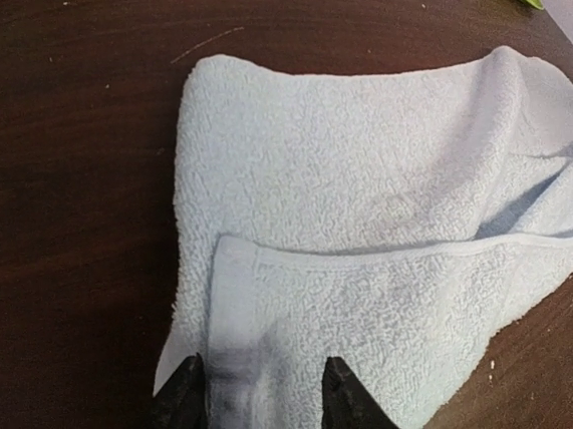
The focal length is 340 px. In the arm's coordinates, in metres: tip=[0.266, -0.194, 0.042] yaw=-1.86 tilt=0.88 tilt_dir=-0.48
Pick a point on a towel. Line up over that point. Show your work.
Towel: pixel (388, 212)
Spot straight below the gripper: (257, 370)
Gap right in the picture ≈ 0.064 m
Gap up in the picture ≈ 0.066 m
Picture right, in the arm's axes = (cos(yaw), sin(yaw)) = (cos(-1.86), sin(-1.86)) = (-0.285, -0.958)
Picture up, in the arm's axes = (-sin(yaw), cos(yaw)) = (0.958, -0.285)
Move = gap right × picture right + gap up × picture up = 0.064 × (-0.285, -0.958) + 0.066 × (0.958, -0.285) = (0.045, -0.080) m
New position = tip + move = (0.266, -0.194) + (0.045, -0.080) = (0.311, -0.274) m
Length of the move = √(0.045² + (-0.080)²) = 0.092 m
Lined up before moving (within 0.02 m)? 0.092 ≥ 0.02, so no
